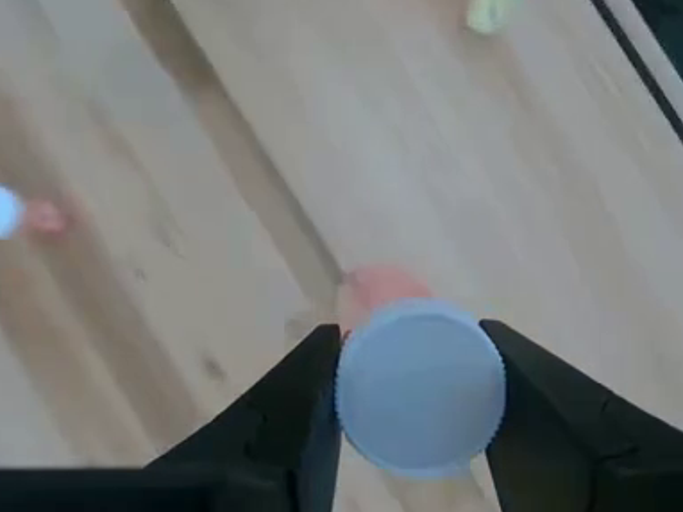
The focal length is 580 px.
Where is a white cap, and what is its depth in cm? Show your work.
Position in the image: (419, 392)
Edge pixels: (421, 299), (421, 477)
Apparent size = 477 − 299 = 178 px
Real size ≈ 2.6 cm
Depth = focal length × real size / apparent size = 580 × 2.6 / 178 = 8.5 cm
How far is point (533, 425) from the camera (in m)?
0.08
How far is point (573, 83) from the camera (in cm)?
32.0
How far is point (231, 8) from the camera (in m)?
0.32
